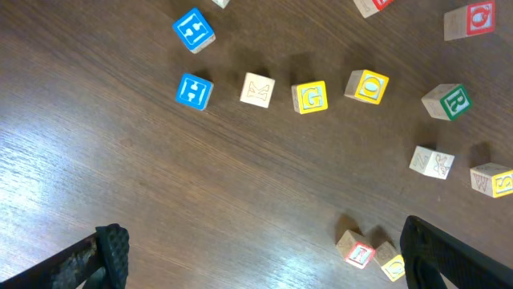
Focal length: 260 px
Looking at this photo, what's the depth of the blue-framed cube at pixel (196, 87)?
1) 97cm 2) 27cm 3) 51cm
2)
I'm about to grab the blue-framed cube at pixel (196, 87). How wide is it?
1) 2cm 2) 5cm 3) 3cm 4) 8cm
3)
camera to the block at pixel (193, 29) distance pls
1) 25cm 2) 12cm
1)
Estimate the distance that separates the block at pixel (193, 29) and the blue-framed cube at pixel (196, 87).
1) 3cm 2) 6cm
2)
